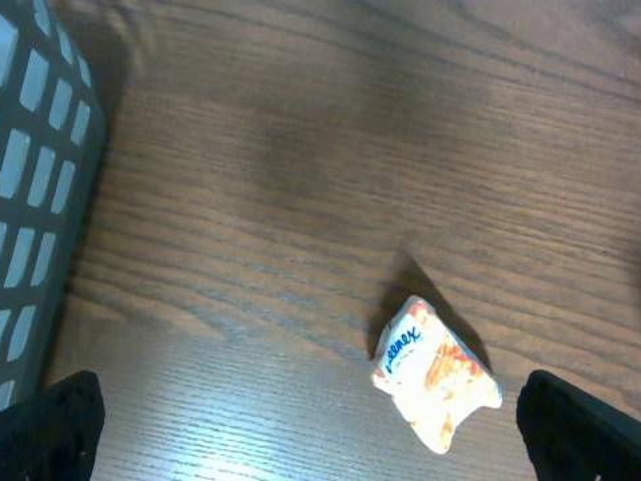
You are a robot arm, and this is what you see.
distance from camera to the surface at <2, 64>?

Looks like 14.7 cm.

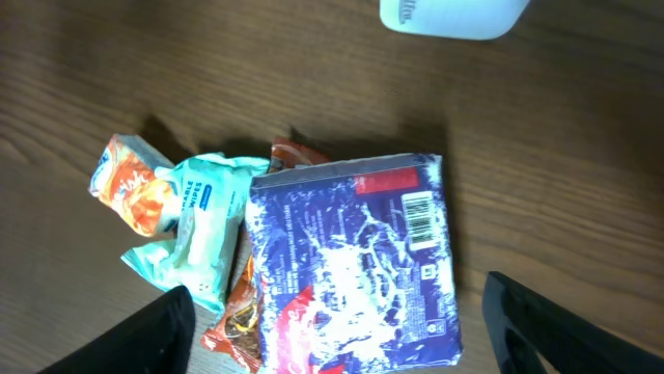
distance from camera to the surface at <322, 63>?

Looks like 26.0 cm.

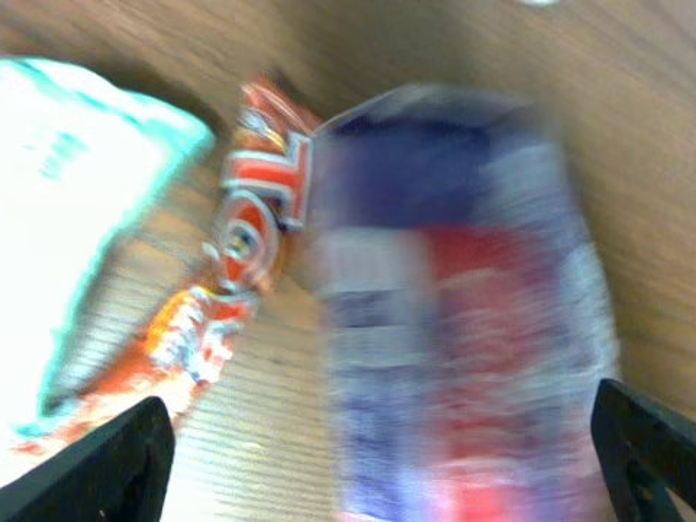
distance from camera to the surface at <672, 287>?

Looks like 26.6 cm.

